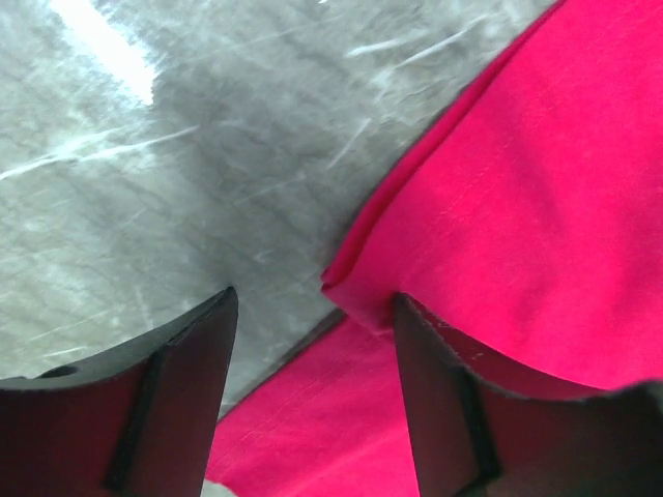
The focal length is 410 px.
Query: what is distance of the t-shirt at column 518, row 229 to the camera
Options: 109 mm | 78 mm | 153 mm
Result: 153 mm
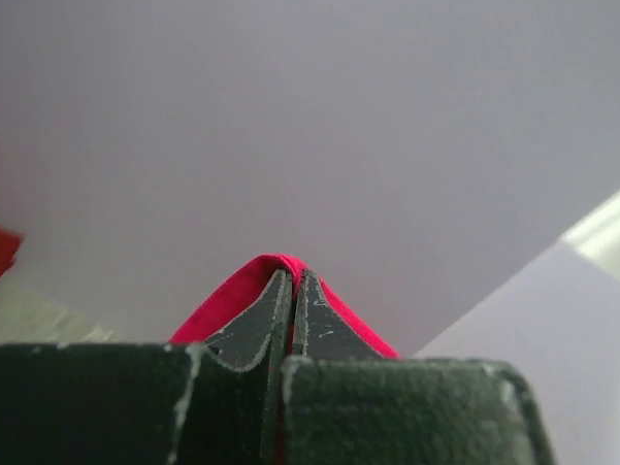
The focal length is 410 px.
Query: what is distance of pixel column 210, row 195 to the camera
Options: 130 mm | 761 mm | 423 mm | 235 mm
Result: 761 mm
